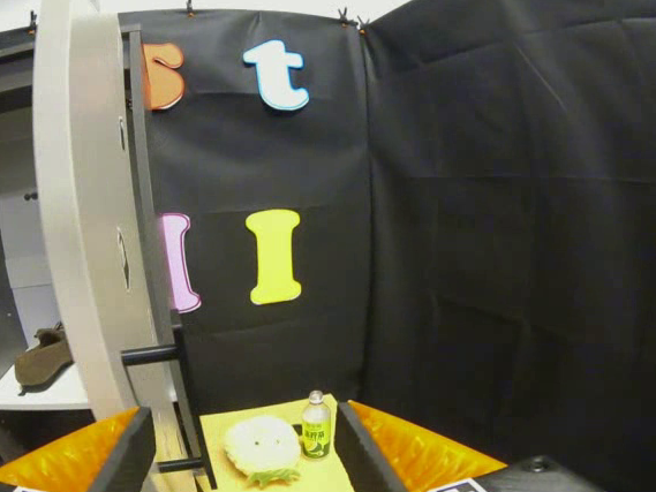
<question>is the white shelf at <50, 398> further away than 71 centimeters from cam
A. Yes B. No</question>
<answer>B.</answer>
<question>In terms of distance to the camera, which is greater: the small green bottle at <316, 426> or the spot at <256, 204>?
A. the small green bottle at <316, 426> B. the spot at <256, 204></question>
<answer>B.</answer>
<question>Find the distance between the white-and-green plush toy at <262, 449> and the camera.
A. 30.3 centimeters B. 43.3 centimeters C. 88.4 centimeters D. 61.8 centimeters</question>
<answer>D.</answer>
<question>At what distance from the camera does the spot at <309, 461> appear?
A. 68.0 centimeters B. 126.2 centimeters C. 234.3 centimeters D. 435.1 centimeters</question>
<answer>A.</answer>
<question>Now find how far the white-and-green plush toy at <262, 449> is from the small green bottle at <316, 426>.
A. 19.4 centimeters B. 12.5 centimeters</question>
<answer>B.</answer>
<question>Which sits closer to the camera, the spot at <230, 339> or the spot at <520, 168>, in this frame?
A. the spot at <230, 339> B. the spot at <520, 168></question>
<answer>B.</answer>
<question>between the spot at <17, 381> and the spot at <224, 218> which is further from camera
A. the spot at <17, 381> B. the spot at <224, 218></question>
<answer>B.</answer>
